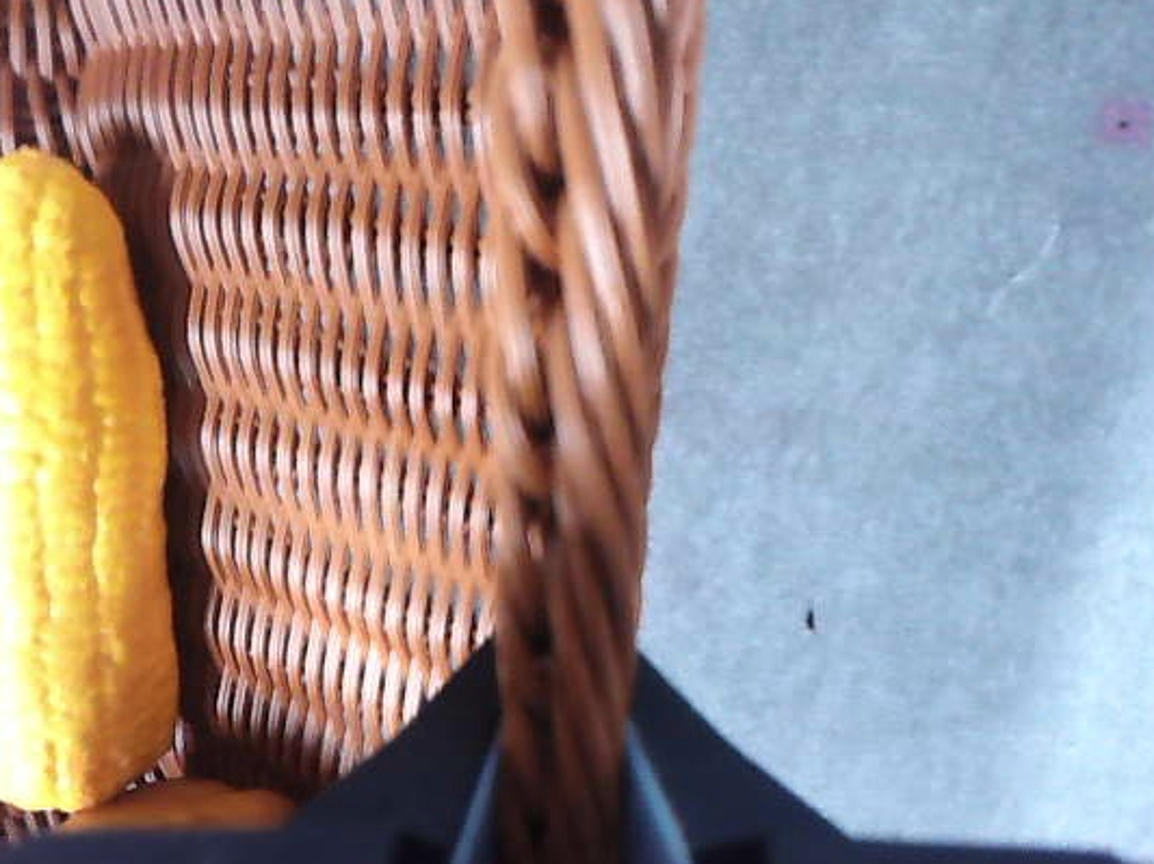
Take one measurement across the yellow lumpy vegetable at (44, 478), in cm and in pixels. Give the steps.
Physical span: about 12.1 cm
Edges: (27, 150), (62, 809)
Span in the image = sqrt((62 - 27)^2 + (809 - 150)^2) = 660 px
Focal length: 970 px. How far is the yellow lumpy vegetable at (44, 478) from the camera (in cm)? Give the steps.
Distance from the camera = focal length * physical span / span in the image = 970 * 12.1 / 660 = 17.8 cm
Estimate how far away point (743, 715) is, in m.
0.27
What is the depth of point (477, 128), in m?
0.15
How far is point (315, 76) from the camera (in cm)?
16.2
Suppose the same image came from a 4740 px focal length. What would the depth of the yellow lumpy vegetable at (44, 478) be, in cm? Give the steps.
Distance from the camera = focal length * physical span / span in the image = 4740 * 12.1 / 660 = 86.9 cm
